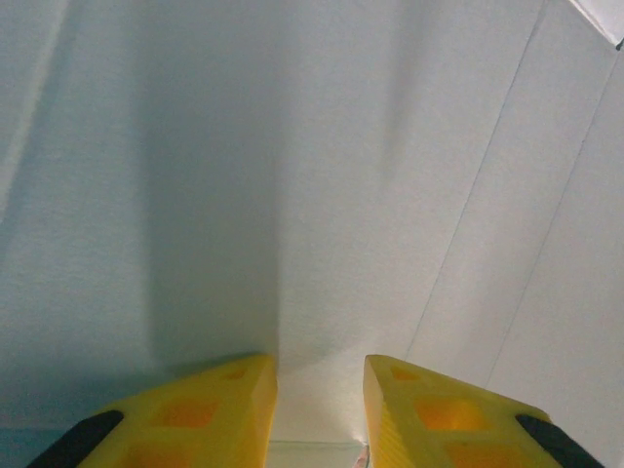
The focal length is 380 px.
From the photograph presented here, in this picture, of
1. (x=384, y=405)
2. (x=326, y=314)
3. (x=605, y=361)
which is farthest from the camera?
(x=605, y=361)

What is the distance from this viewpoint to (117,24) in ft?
0.222

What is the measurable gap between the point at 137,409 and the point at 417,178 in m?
0.082

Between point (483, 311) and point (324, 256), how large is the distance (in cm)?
6.3

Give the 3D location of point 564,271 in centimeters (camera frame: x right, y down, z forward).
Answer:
(9.2, 1.4, 13.7)

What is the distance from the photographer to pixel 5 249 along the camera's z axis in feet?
0.222

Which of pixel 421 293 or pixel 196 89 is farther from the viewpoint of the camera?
pixel 421 293

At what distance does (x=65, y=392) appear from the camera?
0.077 metres

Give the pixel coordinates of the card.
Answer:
(603, 14)

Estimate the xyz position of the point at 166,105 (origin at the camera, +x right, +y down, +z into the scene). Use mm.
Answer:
(-28, -25, 74)

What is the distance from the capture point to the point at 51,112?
2.61 inches

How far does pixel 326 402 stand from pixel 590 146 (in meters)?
0.122

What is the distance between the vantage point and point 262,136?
8.2cm

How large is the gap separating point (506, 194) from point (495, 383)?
6.8cm

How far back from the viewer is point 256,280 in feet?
0.292

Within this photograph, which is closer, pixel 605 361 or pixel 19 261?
pixel 19 261

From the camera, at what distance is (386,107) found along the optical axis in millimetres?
93

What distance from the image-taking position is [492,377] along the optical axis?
0.437 ft
